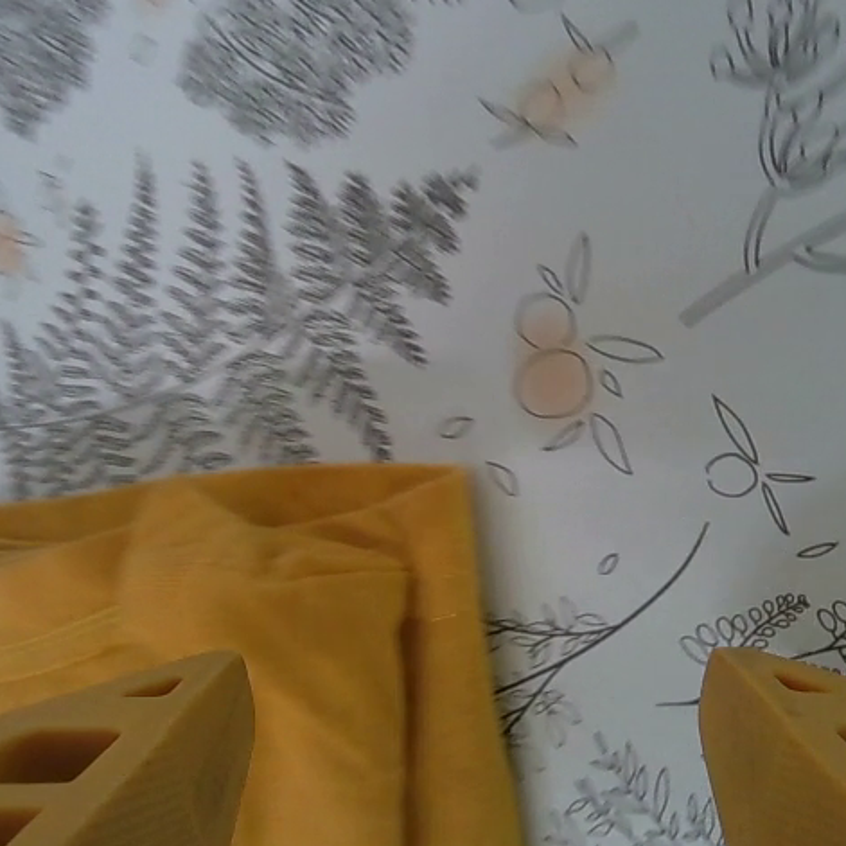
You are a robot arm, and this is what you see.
### In the left-right direction, how far is the fabric at 329,573 from the fingers? Tell me briefly.
Best guess: 2.4 cm to the left.

### In the gripper frame, how far must I translate up or down so I'm aligned with the fabric at 329,573? Tell me briefly.
0.1 cm up in the wrist view.

### How much more forward travel do the fingers need to be level with the fabric at 329,573? Tell me briefly.
2.3 cm ahead.

